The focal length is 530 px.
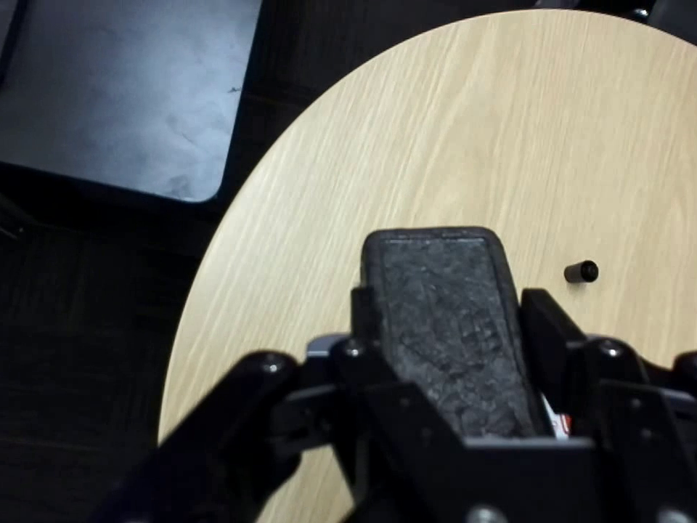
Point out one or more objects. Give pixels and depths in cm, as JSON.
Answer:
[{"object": "small black cap", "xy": [581, 272], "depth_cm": 43.3}, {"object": "table", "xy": [643, 144], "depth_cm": 49.7}, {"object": "black eraser", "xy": [443, 324], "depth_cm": 15.6}]

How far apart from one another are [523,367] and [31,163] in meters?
0.347

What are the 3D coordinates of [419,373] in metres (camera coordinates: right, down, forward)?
(0.020, 0.031, 0.147)

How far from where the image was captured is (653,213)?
489 millimetres

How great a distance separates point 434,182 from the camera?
438mm

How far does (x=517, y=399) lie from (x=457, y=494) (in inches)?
3.02

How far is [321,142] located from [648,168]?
0.309 m

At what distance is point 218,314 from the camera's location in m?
0.381

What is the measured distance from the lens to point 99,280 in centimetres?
104.7

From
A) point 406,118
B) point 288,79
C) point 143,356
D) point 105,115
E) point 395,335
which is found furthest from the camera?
point 288,79

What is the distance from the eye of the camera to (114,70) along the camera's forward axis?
1.248 feet

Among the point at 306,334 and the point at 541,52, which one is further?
the point at 541,52

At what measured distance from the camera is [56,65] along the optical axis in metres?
0.372

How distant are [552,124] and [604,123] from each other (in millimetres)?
55

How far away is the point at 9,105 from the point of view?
0.361m

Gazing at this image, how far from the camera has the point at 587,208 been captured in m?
0.472

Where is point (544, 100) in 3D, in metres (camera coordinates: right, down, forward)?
(0.176, -0.144, 0.477)

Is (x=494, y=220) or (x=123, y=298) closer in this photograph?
(x=494, y=220)
